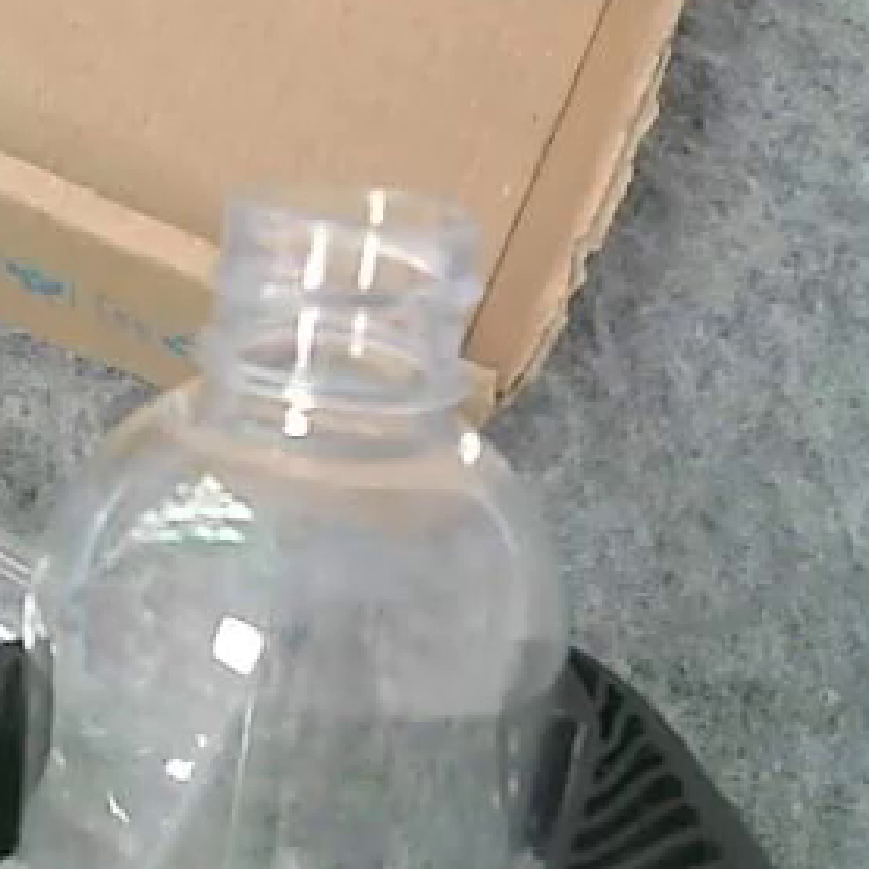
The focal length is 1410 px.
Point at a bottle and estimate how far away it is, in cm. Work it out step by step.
Pixel: (296, 616)
Endpoints: (47, 689), (525, 730)
Apparent span = sqrt((525 - 47)^2 + (730 - 689)^2) = 480 px
Actual span ≈ 4.5 cm
Depth = focal length * actual span / apparent span = 1410 * 4.5 / 480 = 13.2 cm
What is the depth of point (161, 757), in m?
0.13
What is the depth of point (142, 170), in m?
0.25
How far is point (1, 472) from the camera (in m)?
0.23
